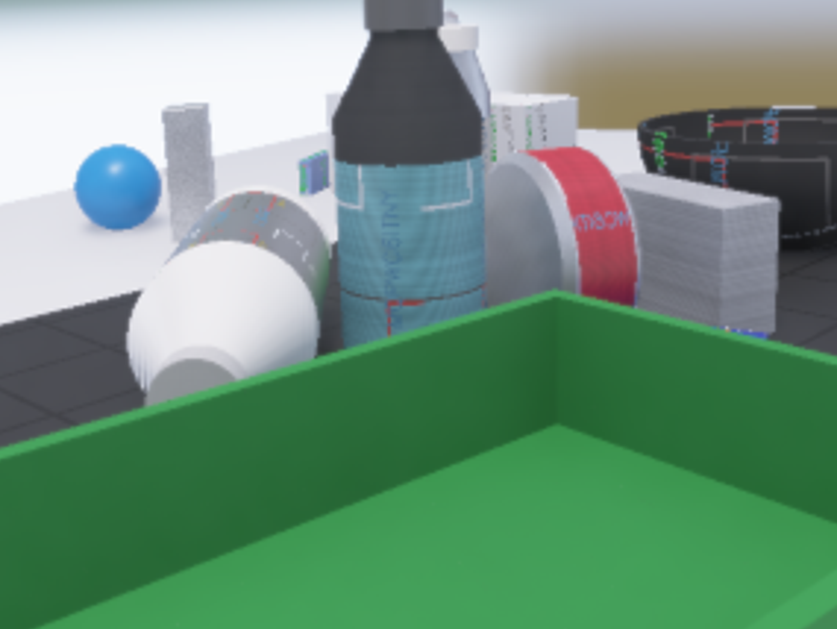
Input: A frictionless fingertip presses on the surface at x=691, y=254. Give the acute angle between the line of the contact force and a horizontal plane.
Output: 0°
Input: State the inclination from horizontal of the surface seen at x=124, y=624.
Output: 0°
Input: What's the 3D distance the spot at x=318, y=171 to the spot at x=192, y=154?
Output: 175 mm
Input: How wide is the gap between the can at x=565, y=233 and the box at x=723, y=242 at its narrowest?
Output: 40 mm
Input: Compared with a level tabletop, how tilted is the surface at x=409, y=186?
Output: 90°
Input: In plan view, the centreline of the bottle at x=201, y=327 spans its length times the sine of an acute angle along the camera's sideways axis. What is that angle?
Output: 1°
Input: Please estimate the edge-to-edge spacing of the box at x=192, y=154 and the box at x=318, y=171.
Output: 123 mm
